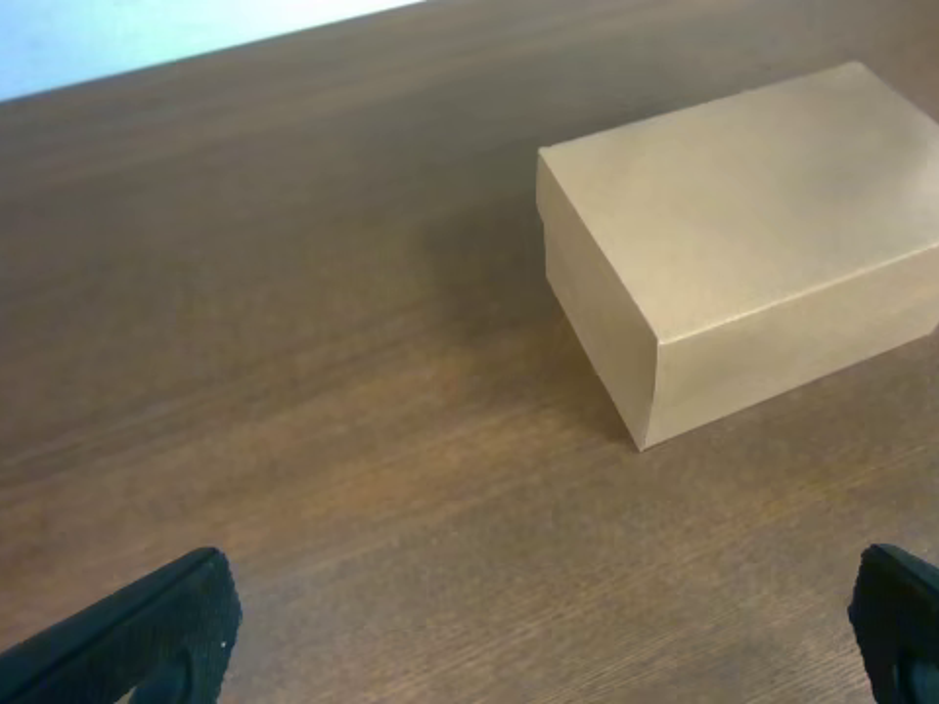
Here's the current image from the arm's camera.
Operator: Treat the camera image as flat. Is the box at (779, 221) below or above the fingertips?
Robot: The box at (779, 221) appears above the fingertips in the camera image.
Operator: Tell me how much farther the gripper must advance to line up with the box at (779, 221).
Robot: 21.3 cm along the approach axis.
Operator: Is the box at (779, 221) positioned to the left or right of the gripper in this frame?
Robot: It's right for the box at (779, 221).
